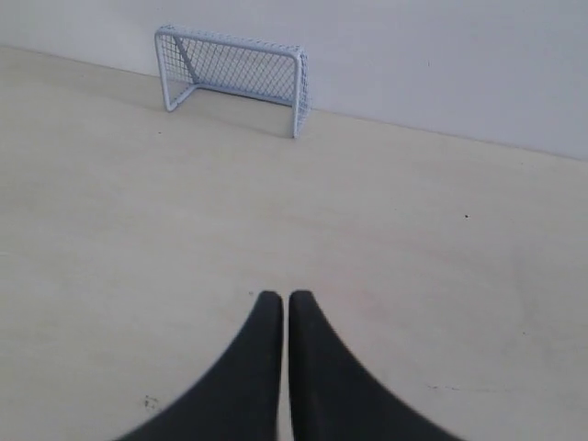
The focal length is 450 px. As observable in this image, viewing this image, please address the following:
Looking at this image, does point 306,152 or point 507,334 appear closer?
point 507,334

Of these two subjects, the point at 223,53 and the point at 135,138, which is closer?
the point at 135,138

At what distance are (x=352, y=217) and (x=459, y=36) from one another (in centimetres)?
25.9

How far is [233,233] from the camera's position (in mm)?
488

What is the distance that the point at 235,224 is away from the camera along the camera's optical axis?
0.499 meters

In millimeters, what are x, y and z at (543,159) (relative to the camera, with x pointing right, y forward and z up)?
(340, 619, 57)

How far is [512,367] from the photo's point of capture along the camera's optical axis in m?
0.387

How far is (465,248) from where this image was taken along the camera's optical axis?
48.8 centimetres

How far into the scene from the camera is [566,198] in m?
0.560

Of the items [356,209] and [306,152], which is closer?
[356,209]

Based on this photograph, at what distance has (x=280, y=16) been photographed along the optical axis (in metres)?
0.607

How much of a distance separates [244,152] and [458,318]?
0.329m

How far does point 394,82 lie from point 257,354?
1.928 ft

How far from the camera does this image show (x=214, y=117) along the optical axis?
661 mm

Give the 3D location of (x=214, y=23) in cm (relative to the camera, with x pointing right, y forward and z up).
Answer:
(-11.0, 64.5, 25.2)

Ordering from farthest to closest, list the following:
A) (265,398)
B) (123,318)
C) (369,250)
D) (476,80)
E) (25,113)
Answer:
1. (25,113)
2. (476,80)
3. (369,250)
4. (123,318)
5. (265,398)

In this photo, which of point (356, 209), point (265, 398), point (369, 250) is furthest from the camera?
point (356, 209)

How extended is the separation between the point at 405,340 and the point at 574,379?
140mm

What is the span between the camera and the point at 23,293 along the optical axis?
1.379ft

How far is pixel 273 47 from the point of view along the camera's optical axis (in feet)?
1.807

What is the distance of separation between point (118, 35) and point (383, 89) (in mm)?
419

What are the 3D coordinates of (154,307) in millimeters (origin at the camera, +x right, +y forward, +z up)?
(-125, 415, -97)

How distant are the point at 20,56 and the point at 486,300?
2.637ft
